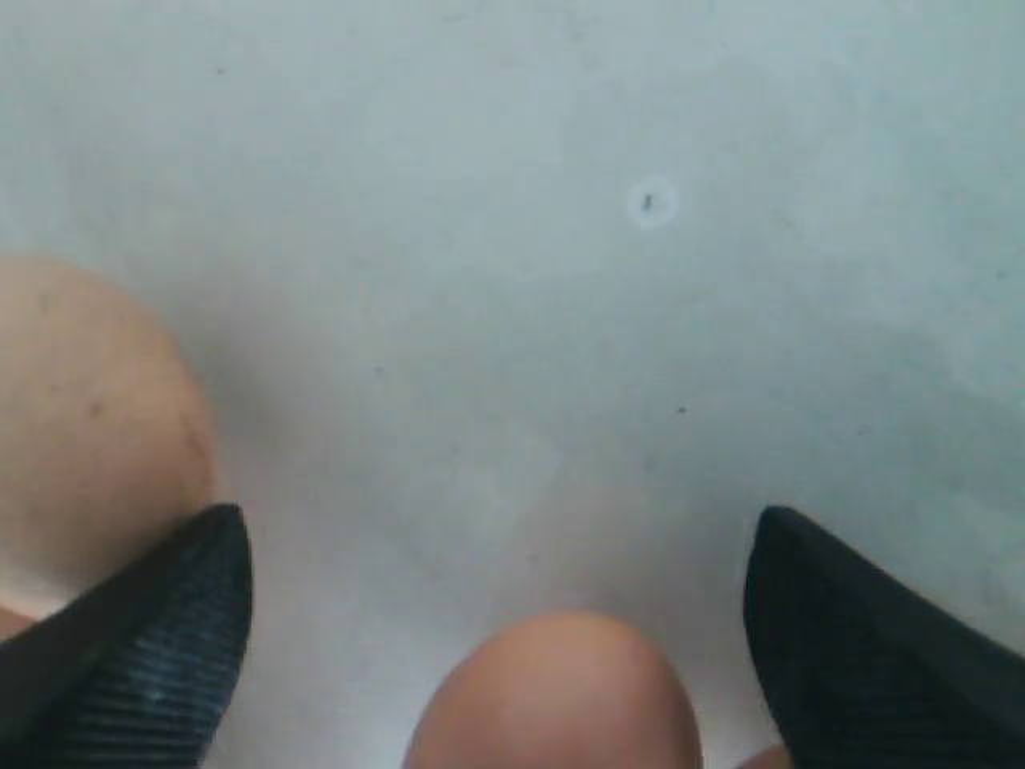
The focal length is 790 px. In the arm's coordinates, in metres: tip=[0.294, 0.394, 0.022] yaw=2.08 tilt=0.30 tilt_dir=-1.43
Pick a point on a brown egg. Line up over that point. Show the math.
Brown egg: pixel (567, 689)
Where the gripper would land: (535, 509)
Offset right in the image: about 0.014 m
Offset up in the image: about -0.006 m
Image right, in the arm's axes = (cos(yaw), sin(yaw)) = (cos(2.08), sin(2.08)) = (-0.487, 0.873)
Image up, in the arm's axes = (-sin(yaw), cos(yaw)) = (-0.873, -0.487)
Move = offset right * image right + offset up * image up = 0.014 * (-0.487, 0.873) + (-0.006) * (-0.873, -0.487) = (-0.002, 0.015) m
Target = tip + move = (0.294, 0.394) + (-0.002, 0.015) = (0.292, 0.409) m
Distance to move = sqrt((-0.002)^2 + 0.015^2) = 0.015 m
Lined up before moving (within 0.02 m)? 0.015 < 0.02, so yes
